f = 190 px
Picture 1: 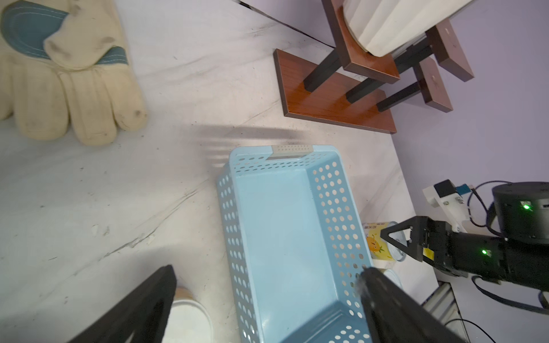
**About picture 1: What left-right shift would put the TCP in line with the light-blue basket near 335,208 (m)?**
0.119 meters to the right.

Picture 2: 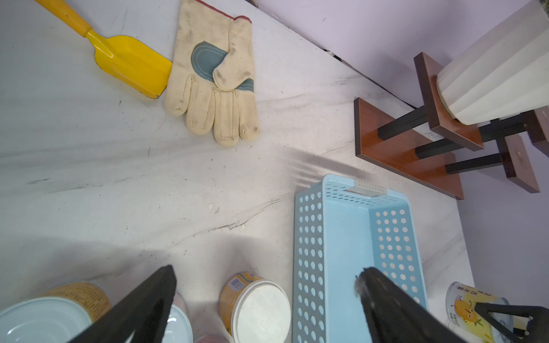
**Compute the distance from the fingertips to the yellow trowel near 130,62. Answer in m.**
0.319 meters.

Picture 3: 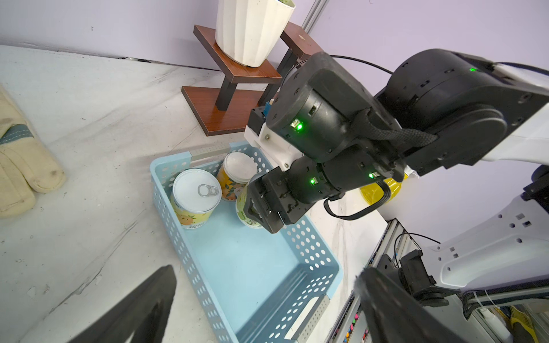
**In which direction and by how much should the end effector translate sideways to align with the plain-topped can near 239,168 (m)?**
0.057 meters to the left.

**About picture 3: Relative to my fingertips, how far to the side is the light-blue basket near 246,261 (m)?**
0.042 meters to the left.

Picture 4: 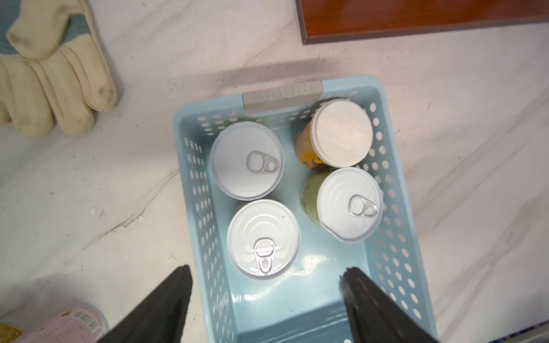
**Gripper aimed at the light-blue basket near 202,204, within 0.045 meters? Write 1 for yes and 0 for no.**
0

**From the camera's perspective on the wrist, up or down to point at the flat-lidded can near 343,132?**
Up.

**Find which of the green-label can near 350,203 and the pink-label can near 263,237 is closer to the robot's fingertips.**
The pink-label can.

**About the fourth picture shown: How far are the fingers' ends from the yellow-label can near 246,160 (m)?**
0.120 meters.

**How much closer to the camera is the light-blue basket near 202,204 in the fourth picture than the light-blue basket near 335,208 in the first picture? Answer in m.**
0.150 meters.

